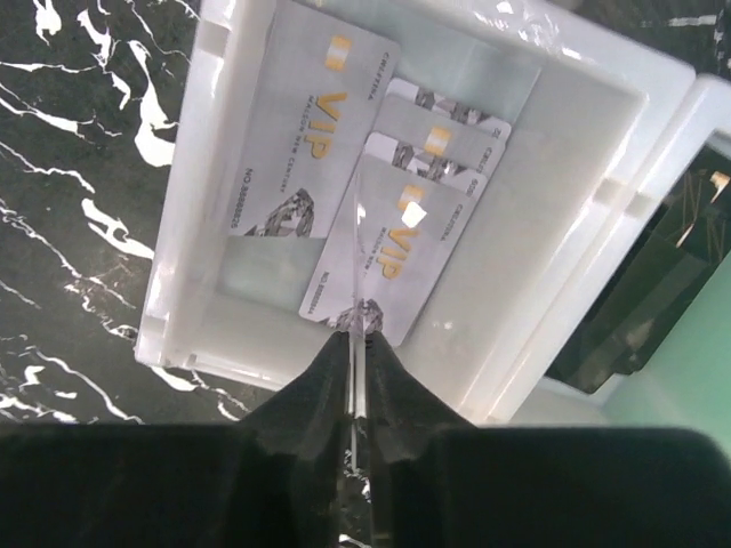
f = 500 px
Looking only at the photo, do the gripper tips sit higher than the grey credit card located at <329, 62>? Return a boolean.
false

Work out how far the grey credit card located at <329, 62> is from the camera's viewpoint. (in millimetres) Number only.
184

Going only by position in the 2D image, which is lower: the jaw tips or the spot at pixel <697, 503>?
the spot at pixel <697, 503>

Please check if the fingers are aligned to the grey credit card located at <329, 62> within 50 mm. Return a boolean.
true

